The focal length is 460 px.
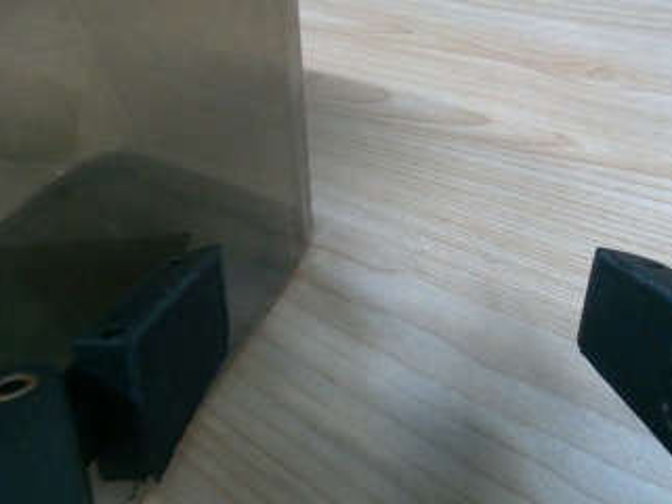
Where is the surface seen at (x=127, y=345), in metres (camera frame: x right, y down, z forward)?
(-0.028, 0.012, 0.062)

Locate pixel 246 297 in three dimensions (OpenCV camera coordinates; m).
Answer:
(-0.027, 0.014, 0.141)

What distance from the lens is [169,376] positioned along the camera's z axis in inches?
2.84

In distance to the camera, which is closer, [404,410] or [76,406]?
[76,406]

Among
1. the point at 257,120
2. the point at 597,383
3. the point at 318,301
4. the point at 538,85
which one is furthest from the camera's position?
the point at 538,85

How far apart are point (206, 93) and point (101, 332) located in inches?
1.92

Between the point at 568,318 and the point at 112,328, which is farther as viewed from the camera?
the point at 568,318

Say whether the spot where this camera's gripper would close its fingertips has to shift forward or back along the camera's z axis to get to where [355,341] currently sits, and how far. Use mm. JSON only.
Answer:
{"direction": "forward", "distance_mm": 31}

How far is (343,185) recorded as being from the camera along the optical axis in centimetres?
18.6

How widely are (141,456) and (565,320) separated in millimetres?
124

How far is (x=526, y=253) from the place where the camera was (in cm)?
15.6

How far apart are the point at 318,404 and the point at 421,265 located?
5.9 cm

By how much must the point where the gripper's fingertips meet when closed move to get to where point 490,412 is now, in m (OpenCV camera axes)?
(0.029, 0.038, 0.013)

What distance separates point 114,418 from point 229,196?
0.179 ft

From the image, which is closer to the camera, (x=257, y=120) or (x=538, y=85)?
(x=257, y=120)

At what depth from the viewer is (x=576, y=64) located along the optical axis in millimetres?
226

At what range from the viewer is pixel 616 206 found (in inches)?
6.51

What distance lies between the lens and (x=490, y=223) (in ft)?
0.546

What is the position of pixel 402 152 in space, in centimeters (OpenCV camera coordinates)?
(2.9, -4.3, 19.6)

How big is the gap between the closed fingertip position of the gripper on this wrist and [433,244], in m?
0.056

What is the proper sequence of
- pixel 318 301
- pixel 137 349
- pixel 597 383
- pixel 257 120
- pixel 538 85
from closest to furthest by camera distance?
pixel 137 349 → pixel 257 120 → pixel 597 383 → pixel 318 301 → pixel 538 85

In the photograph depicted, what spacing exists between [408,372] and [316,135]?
0.120 meters

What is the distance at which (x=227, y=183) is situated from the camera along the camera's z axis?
0.103m

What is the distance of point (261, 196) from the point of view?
11.9cm

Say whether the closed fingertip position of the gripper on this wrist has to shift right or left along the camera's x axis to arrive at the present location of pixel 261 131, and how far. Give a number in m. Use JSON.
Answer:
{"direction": "left", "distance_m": 0.031}

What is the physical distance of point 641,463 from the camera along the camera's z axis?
0.370 ft

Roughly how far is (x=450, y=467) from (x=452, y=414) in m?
0.014
